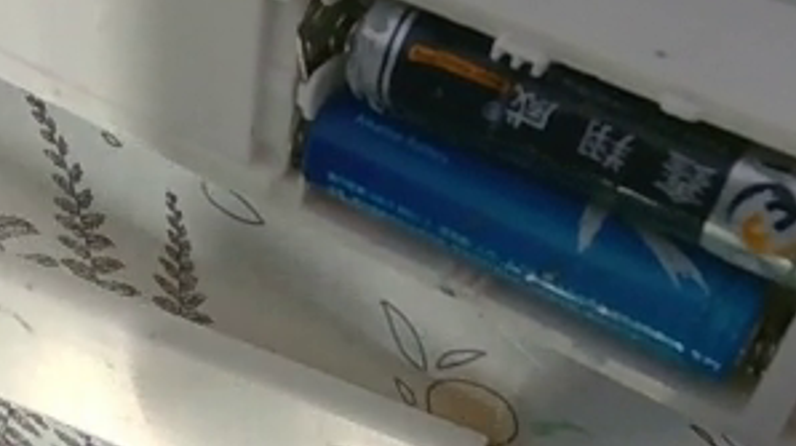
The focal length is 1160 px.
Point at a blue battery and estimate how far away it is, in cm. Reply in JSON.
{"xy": [535, 233], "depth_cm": 9.8}
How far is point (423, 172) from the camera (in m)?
0.102
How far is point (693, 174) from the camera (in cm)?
8.7
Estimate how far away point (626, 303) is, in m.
0.096
